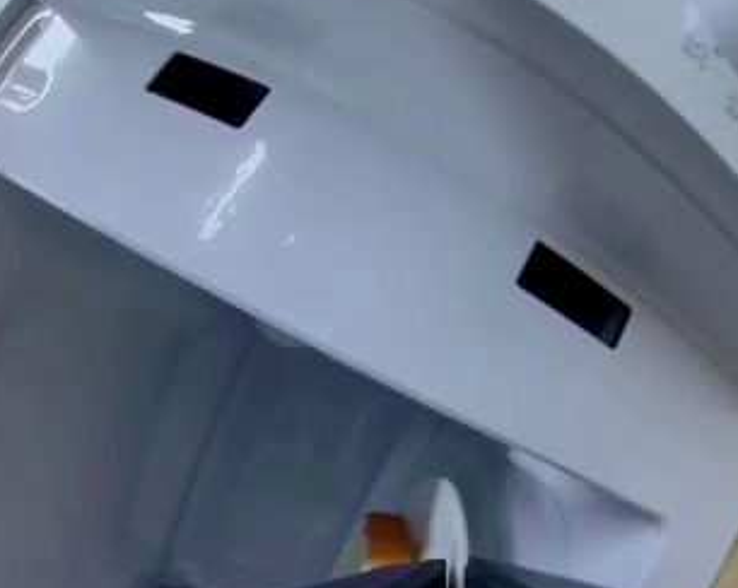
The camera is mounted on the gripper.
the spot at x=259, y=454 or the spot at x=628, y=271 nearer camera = the spot at x=628, y=271
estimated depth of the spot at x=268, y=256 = 60 mm
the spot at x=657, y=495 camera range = 54 mm
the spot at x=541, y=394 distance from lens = 57 mm
